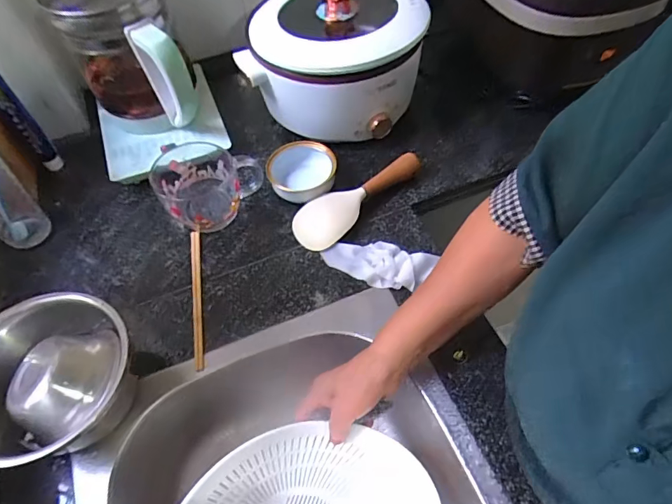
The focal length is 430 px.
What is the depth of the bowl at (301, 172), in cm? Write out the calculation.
Endpoints: (265, 172), (336, 172)
Physical size ≈ 10.3 cm
Size in pixels = 336 - 265 = 71 px
Depth = focal length × physical size / size in pixels = 430 × 10.3 / 71 = 62.4 cm
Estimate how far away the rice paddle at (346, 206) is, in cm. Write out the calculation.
Endpoints: (301, 246), (411, 152)
Physical size ≈ 20.7 cm
Size in pixels = √((411 - 301)² + (246 - 152)²) = 145 px
Depth = focal length × physical size / size in pixels = 430 × 20.7 / 145 = 61.4 cm
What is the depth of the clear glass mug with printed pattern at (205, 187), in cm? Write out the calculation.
Endpoints: (149, 180), (263, 180)
Physical size ≈ 16.0 cm
Size in pixels = 263 - 149 = 114 px
Depth = focal length × physical size / size in pixels = 430 × 16.0 / 114 = 60.4 cm
